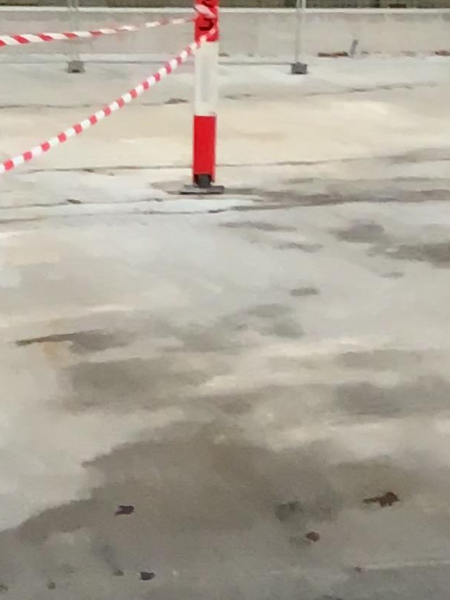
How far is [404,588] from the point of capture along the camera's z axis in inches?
116

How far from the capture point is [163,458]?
376 centimetres

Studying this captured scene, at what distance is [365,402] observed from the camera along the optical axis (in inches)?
167

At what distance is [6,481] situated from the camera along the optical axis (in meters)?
3.61

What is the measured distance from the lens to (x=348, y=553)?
313 centimetres

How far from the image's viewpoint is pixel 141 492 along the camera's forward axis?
3.52 meters
